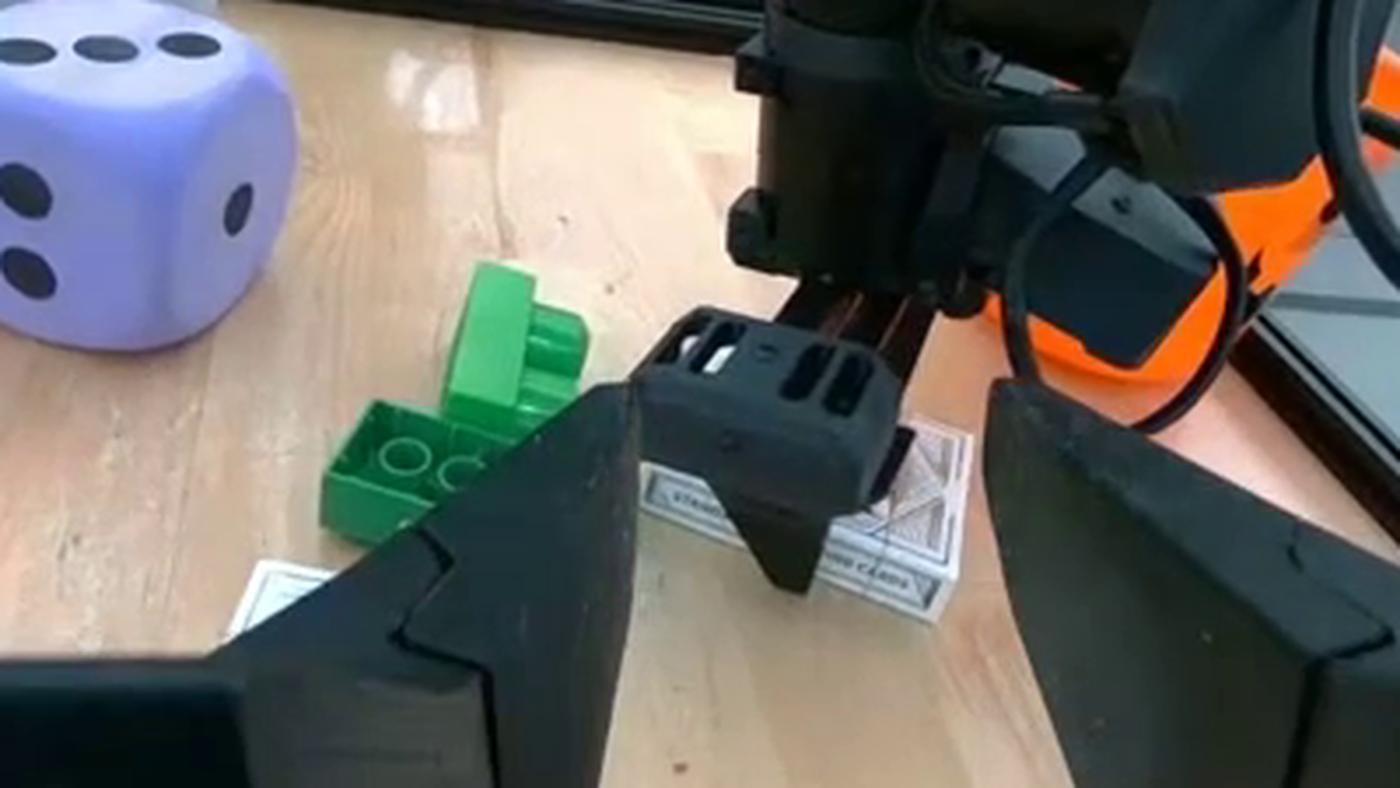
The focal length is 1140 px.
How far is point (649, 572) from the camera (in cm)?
30.8
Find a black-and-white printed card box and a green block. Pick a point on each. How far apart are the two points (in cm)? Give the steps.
Black-and-white printed card box: pixel (890, 558), depth ≈ 31.7 cm
Green block: pixel (519, 341), depth ≈ 32.7 cm
Gap in the image plane ≈ 12.1 cm
Depth gap = 32.7 − 31.7 = 1.0 cm
Straight-line distance = √(gap in the image plane² + depth gap²) = √(12.1² + 1.0²) = 12.1 cm
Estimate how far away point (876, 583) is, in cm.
32.0
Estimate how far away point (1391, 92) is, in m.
0.413
